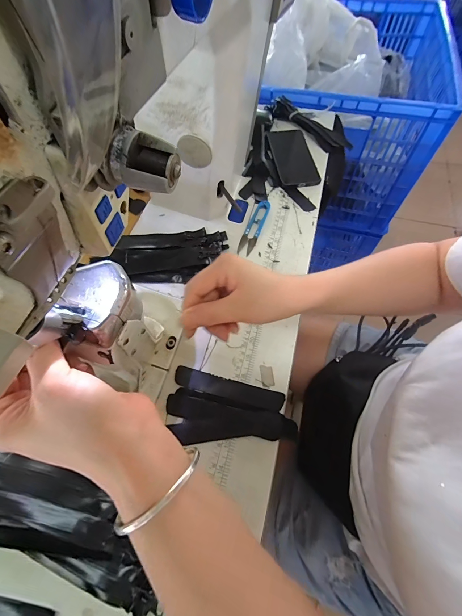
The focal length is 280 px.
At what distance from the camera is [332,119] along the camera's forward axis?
57.6 centimetres

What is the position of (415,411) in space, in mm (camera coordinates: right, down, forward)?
(161, 87, 257)

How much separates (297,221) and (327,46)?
0.724 metres

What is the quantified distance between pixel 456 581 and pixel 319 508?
0.988 ft

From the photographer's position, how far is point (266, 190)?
0.500 meters

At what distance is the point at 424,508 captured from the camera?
21.3 cm

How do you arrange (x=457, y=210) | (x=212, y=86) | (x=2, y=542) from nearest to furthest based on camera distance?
1. (x=212, y=86)
2. (x=2, y=542)
3. (x=457, y=210)

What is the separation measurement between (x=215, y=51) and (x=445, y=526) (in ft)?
1.333

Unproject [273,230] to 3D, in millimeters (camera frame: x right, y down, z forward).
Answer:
(71, -137, 462)

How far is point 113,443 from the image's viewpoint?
0.580 feet

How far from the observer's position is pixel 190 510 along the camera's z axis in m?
0.203

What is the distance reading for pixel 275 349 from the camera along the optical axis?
385 mm

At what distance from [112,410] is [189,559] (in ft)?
0.333

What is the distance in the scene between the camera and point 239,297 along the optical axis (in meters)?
0.248

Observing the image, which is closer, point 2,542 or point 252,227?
point 2,542

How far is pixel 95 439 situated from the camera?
0.173m

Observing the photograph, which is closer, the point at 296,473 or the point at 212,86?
the point at 212,86

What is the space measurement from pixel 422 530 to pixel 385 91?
1.241m

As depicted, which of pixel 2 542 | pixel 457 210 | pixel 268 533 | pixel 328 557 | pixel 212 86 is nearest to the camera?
pixel 212 86

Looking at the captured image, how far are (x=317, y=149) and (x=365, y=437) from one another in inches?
20.17

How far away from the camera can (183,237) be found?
17.22 inches

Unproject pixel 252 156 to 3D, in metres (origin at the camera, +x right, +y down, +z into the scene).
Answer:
(0.042, -0.313, 0.535)

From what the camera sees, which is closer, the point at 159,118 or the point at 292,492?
the point at 159,118
